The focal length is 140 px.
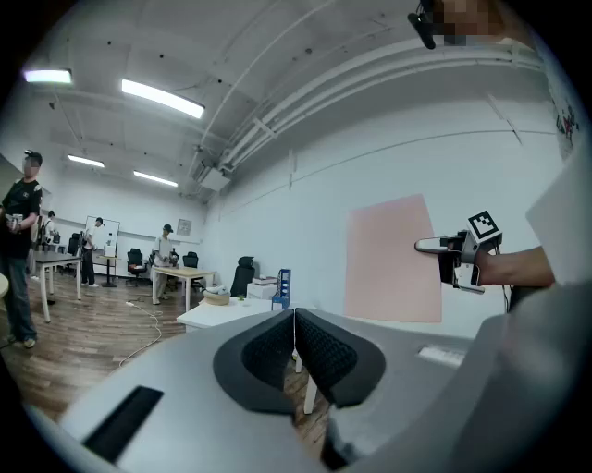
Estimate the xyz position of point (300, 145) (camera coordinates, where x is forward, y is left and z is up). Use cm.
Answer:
(186.8, -7.1, 137.3)

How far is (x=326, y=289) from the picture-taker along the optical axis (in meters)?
1.247

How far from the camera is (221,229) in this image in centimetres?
339.4

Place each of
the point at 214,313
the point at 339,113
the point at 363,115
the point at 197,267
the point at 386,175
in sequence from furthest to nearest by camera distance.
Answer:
the point at 197,267
the point at 339,113
the point at 363,115
the point at 386,175
the point at 214,313

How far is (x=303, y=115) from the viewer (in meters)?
1.324

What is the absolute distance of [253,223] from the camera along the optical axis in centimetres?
229.6

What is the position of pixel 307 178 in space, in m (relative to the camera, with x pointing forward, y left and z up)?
(1.622, -0.148, 0.712)

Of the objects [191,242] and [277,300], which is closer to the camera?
[277,300]

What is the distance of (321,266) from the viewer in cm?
132.6

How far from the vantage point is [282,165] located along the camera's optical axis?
203.1 centimetres

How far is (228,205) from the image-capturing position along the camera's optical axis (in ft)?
10.938

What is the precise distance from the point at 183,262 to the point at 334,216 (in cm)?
475.8

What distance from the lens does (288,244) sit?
167.4cm

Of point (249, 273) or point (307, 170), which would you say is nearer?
point (307, 170)

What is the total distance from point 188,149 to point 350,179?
3795 mm

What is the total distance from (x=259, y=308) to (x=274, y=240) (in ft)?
3.187

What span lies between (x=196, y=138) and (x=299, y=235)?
3.045 metres
